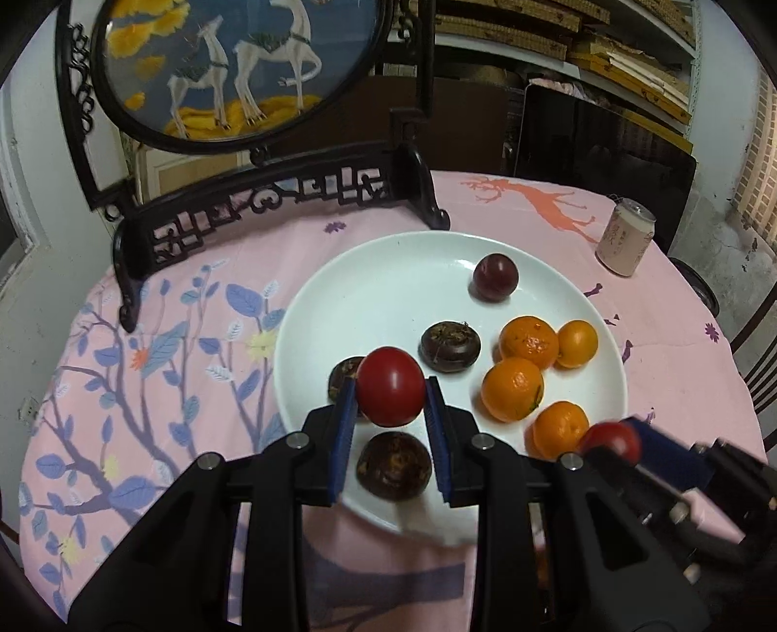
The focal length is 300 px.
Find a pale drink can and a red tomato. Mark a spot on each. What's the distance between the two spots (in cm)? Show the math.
Pale drink can: pixel (624, 238), depth ≈ 27.4 cm
Red tomato: pixel (391, 387), depth ≈ 10.7 cm
Gap in the image plane ≈ 31.0 cm
Depth gap = 27.4 − 10.7 = 16.7 cm
Total distance = √(gap in the image plane² + depth gap²) = √(31.0² + 16.7²) = 35.2 cm
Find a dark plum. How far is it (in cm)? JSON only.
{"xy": [496, 278], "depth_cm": 23.6}
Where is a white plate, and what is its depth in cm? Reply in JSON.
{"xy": [389, 272], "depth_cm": 26.3}
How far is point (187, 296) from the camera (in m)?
0.25
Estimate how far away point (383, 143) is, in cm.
31.2
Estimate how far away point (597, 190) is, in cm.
89.1
